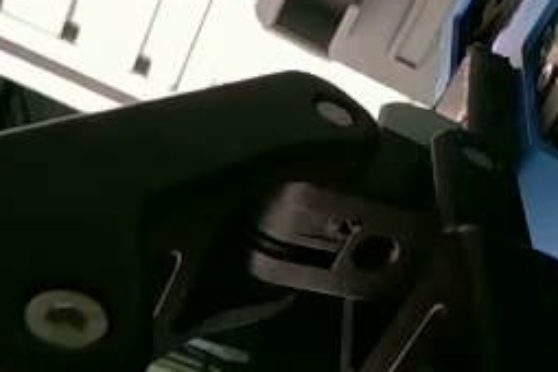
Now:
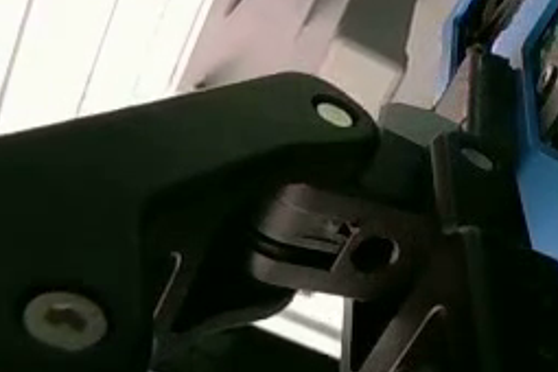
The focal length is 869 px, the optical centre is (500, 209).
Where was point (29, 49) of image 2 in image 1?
out of view
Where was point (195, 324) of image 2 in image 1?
on the gripper
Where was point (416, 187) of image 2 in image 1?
on the gripper
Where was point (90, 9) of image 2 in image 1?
out of view
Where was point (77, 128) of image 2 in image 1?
on the gripper
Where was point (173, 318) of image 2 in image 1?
on the gripper
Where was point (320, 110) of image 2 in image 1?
on the gripper
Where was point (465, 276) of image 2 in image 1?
on the gripper
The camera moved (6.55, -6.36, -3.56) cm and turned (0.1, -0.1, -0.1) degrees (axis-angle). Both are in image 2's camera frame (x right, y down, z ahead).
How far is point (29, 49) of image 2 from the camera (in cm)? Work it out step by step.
Match in image 1: out of view, so can't triangulate
Estimated depth ≈ 46.5 cm
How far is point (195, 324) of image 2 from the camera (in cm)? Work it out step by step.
Match in image 1: it moves with the camera, so can't triangulate
Estimated depth ≈ 9.7 cm
